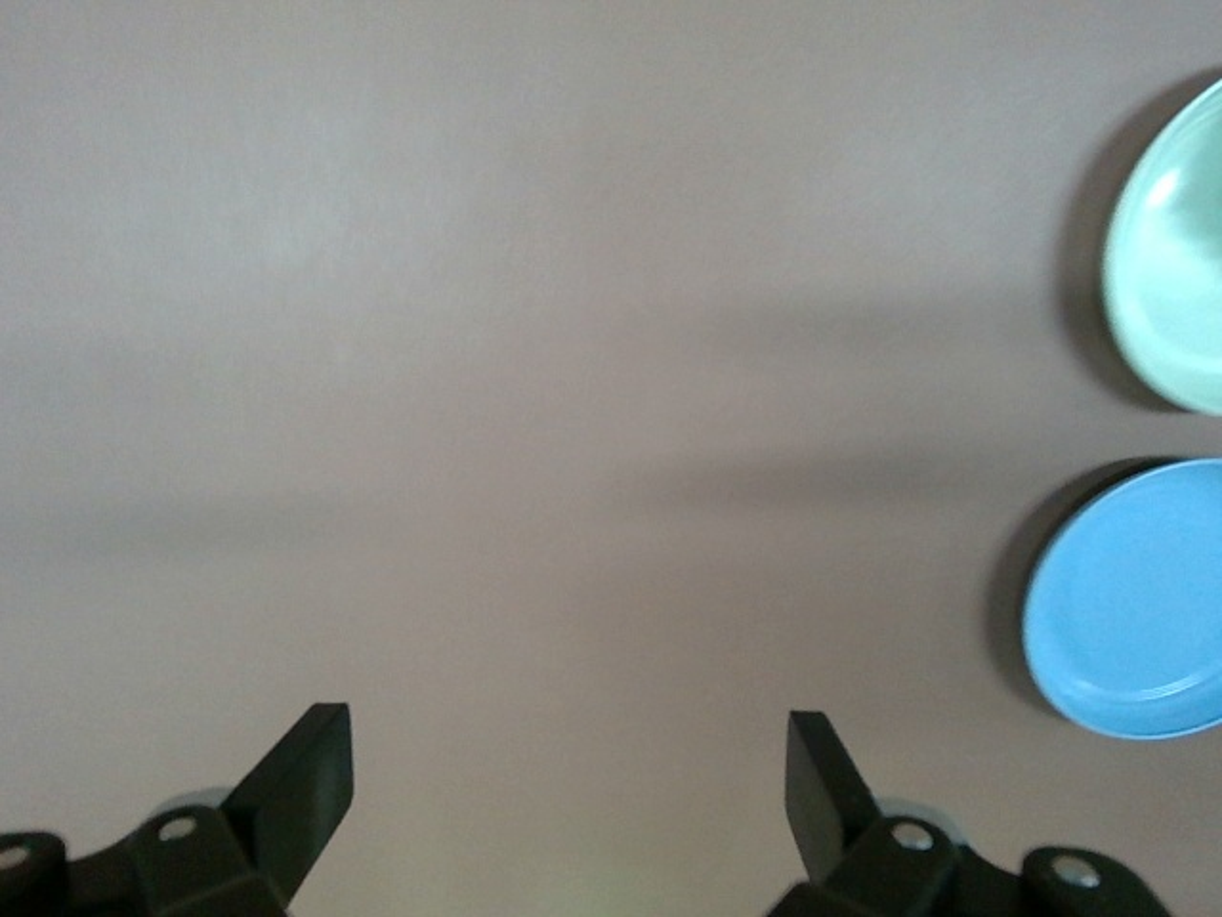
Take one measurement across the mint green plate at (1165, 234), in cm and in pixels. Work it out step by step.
Actual size ≈ 14.0 cm
Opposite edges: (1161, 130), (1161, 394)
Size in the image = 394 − 130 = 264 px
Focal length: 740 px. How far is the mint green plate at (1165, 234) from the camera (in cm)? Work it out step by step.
Depth = focal length × actual size ÷ size in the image = 740 × 14.0 ÷ 264 = 39.2 cm
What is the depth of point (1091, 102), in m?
0.386
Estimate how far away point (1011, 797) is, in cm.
52.3
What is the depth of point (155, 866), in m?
0.098
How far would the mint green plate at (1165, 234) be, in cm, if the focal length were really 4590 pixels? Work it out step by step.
Depth = focal length × actual size ÷ size in the image = 4590 × 14.0 ÷ 264 = 243.4 cm
